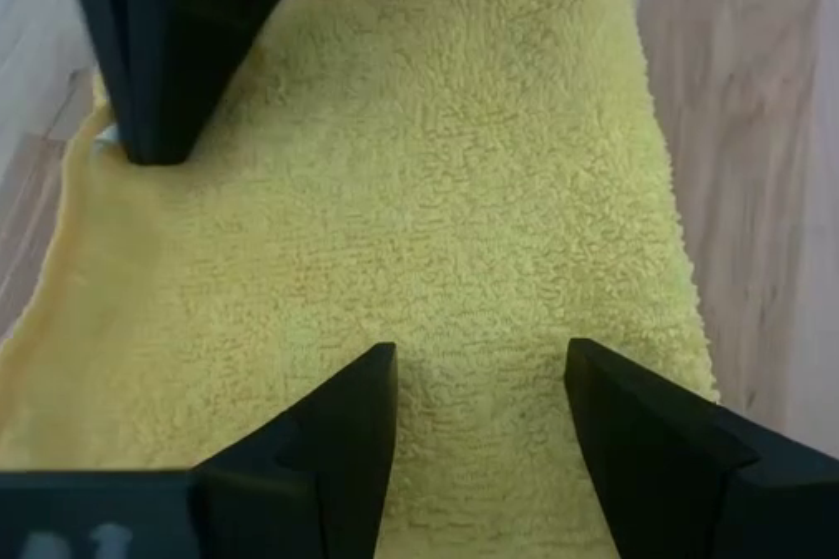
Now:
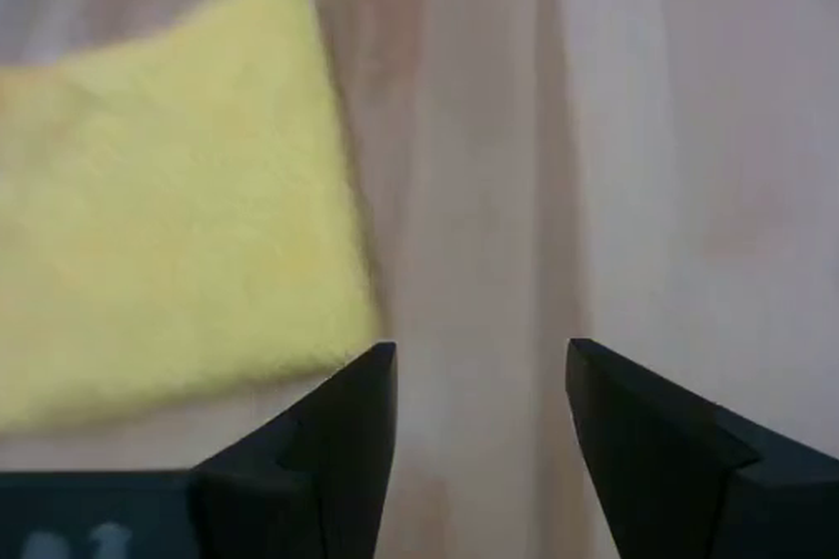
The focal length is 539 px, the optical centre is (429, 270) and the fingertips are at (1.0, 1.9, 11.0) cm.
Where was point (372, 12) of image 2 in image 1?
[731, 20]
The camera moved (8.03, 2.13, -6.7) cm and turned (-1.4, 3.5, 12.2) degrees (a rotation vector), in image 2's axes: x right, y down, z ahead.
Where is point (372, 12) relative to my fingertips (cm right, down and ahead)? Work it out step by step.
In image 1: (731, 20)
Lens distortion: small
Corrected for the turn = (731, 20) rotated by (1.4, -3.5, -12.2) degrees = (634, -43)
Parallax in x = 634 - 372 = 262 px
Pixels from centre = 634 - 429 = 205 px
Depth = (focal length * move right - pixels from centre * move ahead) / parallax = (539 * 8.03 - 205 * (-6.7)) / 262 = (4328.17 - (-1373.5)) / 262 = 5701.67 / 262 = 21.8 cm
Right of the camera = (x - centre x) * depth / focal length = (372 - 429) * 21.8 / 539 = -2.3 cm
Down from the camera = (y - centre y) * depth / focal length = (12 - 270) * 21.8 / 539 = -10.4 cm
From the fingertips = (right, down, depth) - fingertips = (-2.3, -10.4, 21.8) - (1.0, 1.9, 11.0) = (-3.3, -12.3, 10.8) cm
Between the fingers? no
